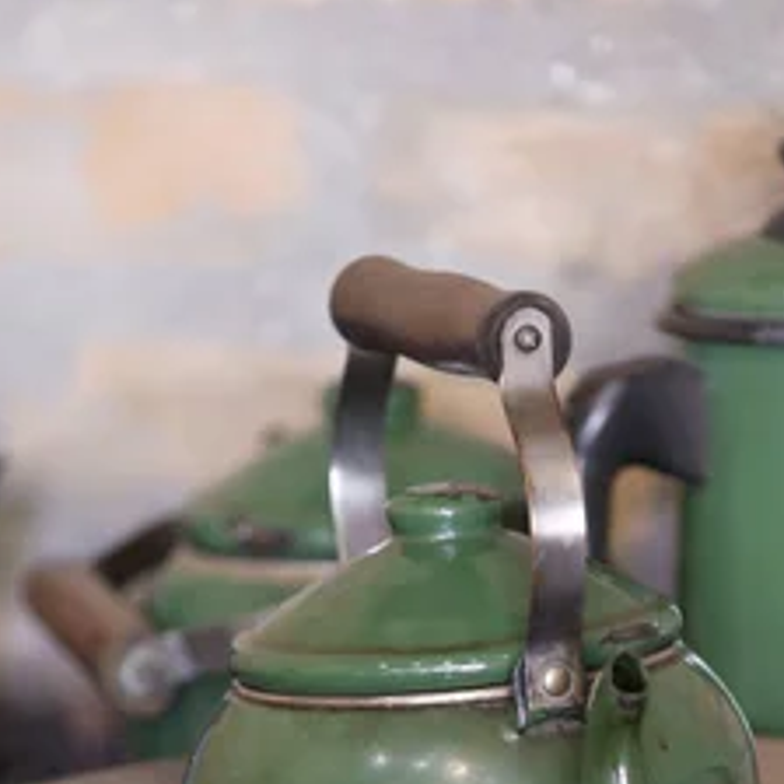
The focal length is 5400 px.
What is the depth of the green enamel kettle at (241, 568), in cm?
184.3
